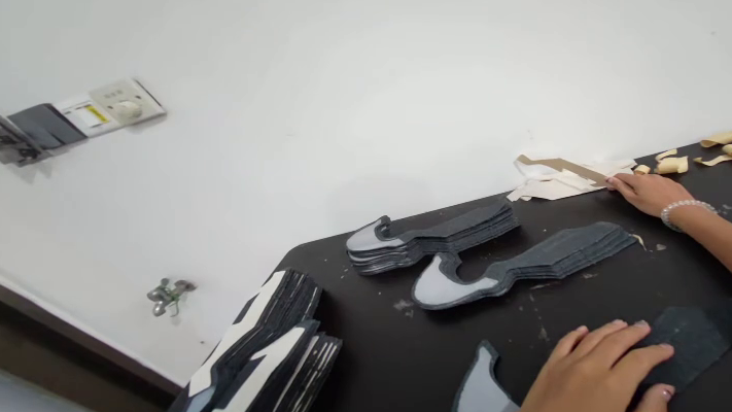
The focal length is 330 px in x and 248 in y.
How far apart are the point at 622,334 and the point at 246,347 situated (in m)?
0.416

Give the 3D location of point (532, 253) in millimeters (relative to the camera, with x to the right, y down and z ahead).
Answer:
(224, 86, 419)

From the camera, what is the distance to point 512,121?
21.90 inches

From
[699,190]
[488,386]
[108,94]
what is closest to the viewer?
[488,386]

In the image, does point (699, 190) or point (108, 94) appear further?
point (108, 94)

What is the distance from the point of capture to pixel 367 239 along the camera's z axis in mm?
615

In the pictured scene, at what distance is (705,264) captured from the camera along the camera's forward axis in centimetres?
31.6

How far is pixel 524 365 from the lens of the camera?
328mm

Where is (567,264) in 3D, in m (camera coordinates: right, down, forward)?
(0.255, 0.100, 0.391)

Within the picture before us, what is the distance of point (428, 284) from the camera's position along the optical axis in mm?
463

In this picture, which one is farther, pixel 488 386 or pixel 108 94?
pixel 108 94

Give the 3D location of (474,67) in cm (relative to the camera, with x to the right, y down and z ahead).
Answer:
(19.8, -33.9, 54.0)

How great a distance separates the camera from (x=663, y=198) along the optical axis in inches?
14.95

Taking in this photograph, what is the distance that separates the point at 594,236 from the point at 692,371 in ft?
0.647

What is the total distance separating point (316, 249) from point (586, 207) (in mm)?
552

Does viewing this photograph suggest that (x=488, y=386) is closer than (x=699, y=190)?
Yes

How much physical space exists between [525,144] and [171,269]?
1.008 m

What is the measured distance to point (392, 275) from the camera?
58.5 cm

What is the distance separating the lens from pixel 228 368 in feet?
1.488

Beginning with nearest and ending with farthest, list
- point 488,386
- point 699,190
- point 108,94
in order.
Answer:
point 488,386
point 699,190
point 108,94

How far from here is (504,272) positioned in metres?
0.415

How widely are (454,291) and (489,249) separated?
12.8 centimetres

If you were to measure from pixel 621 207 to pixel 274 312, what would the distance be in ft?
1.801
